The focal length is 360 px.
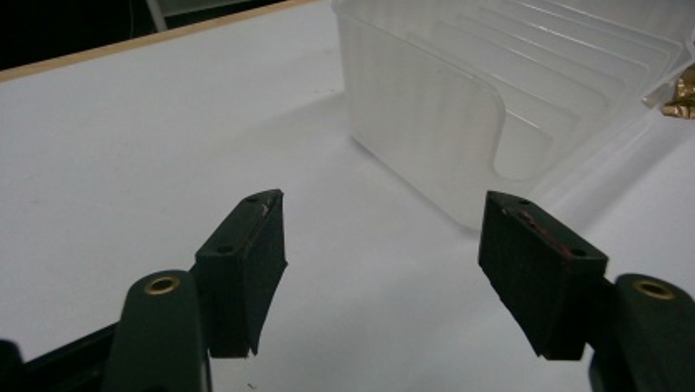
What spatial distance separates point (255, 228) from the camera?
79 millimetres

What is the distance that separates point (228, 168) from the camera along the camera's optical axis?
0.244 meters

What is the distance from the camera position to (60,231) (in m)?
0.208

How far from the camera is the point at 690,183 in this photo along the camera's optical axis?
9.26 inches

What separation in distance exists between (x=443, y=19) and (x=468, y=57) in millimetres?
36

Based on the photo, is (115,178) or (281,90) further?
(281,90)

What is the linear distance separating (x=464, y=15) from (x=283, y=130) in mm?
162

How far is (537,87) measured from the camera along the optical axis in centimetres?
27.8

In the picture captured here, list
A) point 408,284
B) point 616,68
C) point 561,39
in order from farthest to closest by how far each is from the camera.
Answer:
point 561,39
point 616,68
point 408,284

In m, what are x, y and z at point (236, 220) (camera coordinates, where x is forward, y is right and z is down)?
(0.083, -0.025, 0.006)

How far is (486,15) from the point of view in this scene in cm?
28.4

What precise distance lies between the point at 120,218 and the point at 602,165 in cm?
31.5

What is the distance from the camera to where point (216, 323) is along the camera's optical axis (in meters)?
0.072

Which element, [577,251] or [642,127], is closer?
[577,251]

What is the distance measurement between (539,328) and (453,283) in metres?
0.112

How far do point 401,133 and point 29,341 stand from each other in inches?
8.24

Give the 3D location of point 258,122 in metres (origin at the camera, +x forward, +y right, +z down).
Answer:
(0.277, -0.068, -0.057)

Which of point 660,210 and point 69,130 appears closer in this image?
point 660,210

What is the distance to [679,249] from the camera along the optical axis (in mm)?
200

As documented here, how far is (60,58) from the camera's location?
1.181 ft

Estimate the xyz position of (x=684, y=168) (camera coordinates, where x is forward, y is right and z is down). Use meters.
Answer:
(0.245, 0.231, -0.019)

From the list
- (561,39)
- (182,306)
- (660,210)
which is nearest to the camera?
(182,306)

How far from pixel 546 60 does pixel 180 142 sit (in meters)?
0.285
